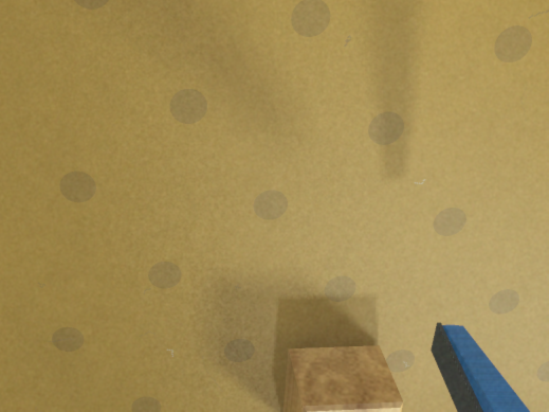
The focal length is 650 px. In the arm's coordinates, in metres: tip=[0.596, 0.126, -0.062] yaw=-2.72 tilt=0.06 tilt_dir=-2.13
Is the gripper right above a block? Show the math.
Block: pixel (340, 380)
Where the gripper would land: (192, 261)
Offset right in the image ≈ 0.030 m
Offset up in the image ≈ -0.023 m
Image right, in the arm's axes = (cos(yaw), sin(yaw)) = (cos(-2.72), sin(-2.72)) = (-0.912, -0.409)
Image up, in the arm's axes = (-sin(yaw), cos(yaw)) = (0.409, -0.912)
Move = offset right * image right + offset up * image up = 0.030 * (-0.912, -0.409) + (-0.023) * (0.409, -0.912) = (-0.037, 0.009) m
New position = tip + move = (0.596, 0.126) + (-0.037, 0.009) = (0.559, 0.135) m
Length of the move = sqrt((-0.037)^2 + 0.009^2) = 0.038 m
Lined up (within 0.02 m)? 0.038 >= 0.02, so no
